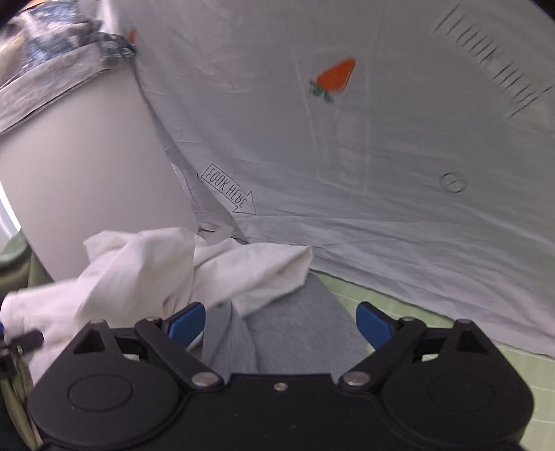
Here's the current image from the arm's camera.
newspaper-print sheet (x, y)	Not in frame
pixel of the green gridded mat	[375, 295]
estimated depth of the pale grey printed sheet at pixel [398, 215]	343 millimeters
